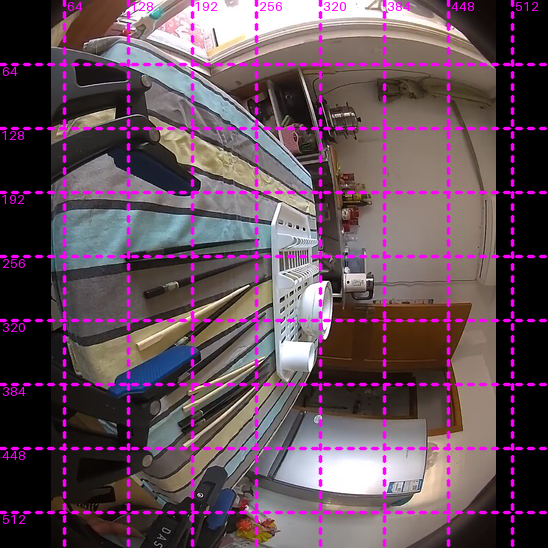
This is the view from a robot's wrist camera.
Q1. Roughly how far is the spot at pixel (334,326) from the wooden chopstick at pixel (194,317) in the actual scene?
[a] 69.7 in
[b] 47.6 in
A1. a

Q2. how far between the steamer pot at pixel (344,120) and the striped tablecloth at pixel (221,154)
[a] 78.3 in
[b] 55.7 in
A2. b

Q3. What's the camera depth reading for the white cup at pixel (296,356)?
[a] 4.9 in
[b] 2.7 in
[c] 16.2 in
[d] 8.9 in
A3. c

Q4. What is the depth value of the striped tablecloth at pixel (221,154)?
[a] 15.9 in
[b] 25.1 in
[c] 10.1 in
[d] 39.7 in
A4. c

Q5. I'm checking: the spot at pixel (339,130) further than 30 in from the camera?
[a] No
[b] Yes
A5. b

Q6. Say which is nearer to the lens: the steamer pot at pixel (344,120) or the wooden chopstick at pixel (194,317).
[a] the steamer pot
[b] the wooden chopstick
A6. b

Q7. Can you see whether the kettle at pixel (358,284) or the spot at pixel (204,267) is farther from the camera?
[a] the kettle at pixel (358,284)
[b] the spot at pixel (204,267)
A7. a

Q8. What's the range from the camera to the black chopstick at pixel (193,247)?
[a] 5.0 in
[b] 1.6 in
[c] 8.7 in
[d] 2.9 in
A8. c

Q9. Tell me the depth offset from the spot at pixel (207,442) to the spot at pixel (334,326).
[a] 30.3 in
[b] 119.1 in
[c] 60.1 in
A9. c

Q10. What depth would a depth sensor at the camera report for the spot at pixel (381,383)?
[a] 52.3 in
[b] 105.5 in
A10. b

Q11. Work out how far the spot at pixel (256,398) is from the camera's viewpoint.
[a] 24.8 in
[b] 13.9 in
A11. b

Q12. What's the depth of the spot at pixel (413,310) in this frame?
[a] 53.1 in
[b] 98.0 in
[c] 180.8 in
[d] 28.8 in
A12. a

